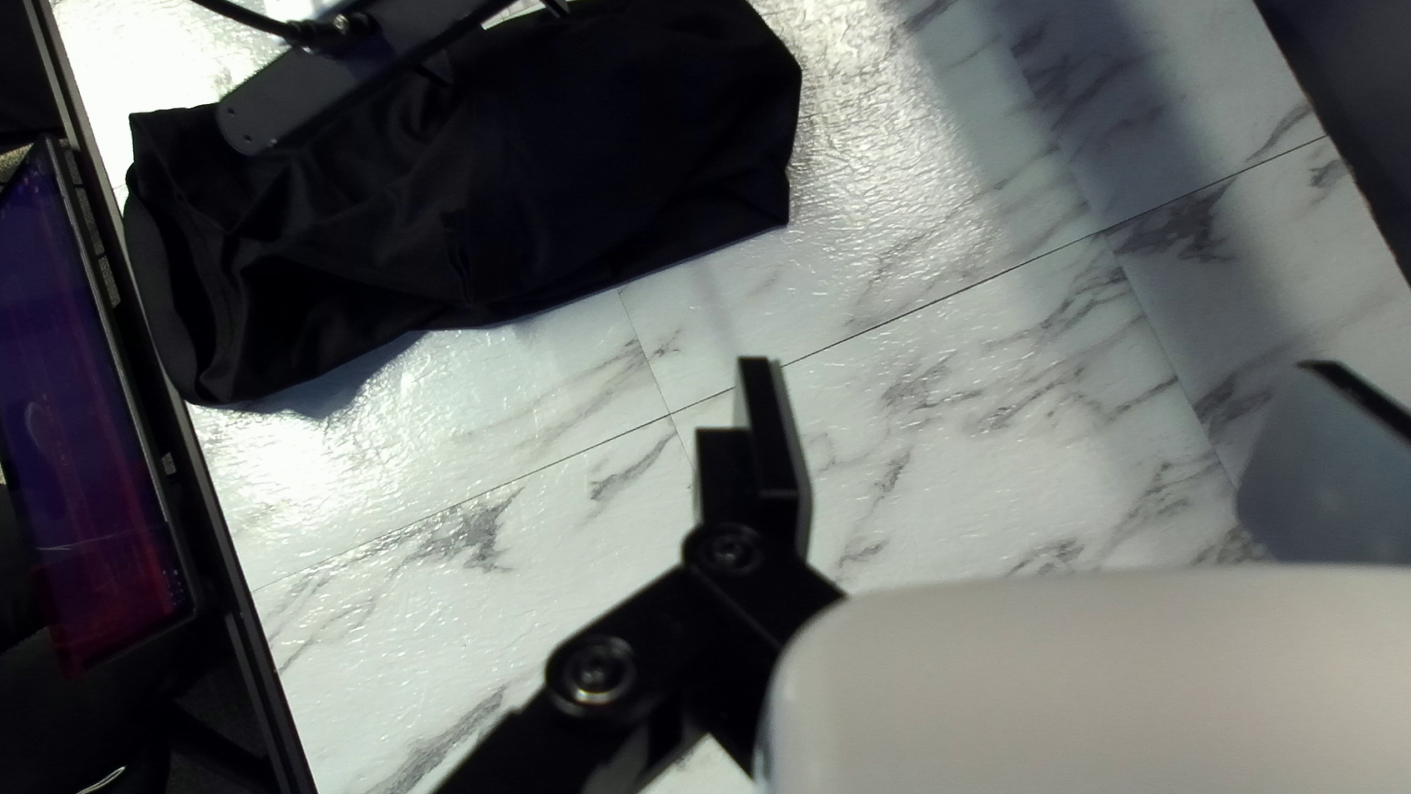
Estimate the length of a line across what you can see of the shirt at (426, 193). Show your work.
Real size ≈ 44.7 cm
Edge pixels: (152, 268), (800, 91)
Size in pixels = √((800 - 152)² + (268 - 91)²) = 672 px
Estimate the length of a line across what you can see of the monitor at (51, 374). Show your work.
Real size ≈ 33.8 cm
Edge pixels: (0, 202), (131, 645)
Size in pixels = √((131 - 0)² + (645 - 202)²) = 462 px
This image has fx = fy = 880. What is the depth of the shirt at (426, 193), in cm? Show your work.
Distance from the camera = focal length · real size / size in pixels = 880 · 44.7 / 672 = 58.5 cm
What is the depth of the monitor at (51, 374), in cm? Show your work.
Distance from the camera = focal length · real size / size in pixels = 880 · 33.8 / 462 = 64.4 cm
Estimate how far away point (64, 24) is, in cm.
64.7
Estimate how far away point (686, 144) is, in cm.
56.9
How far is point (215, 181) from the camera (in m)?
0.578
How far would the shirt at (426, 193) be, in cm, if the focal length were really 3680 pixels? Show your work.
Distance from the camera = focal length · real size / size in pixels = 3680 · 44.7 / 672 = 244.8 cm
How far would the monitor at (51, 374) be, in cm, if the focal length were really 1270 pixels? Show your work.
Distance from the camera = focal length · real size / size in pixels = 1270 · 33.8 / 462 = 92.9 cm
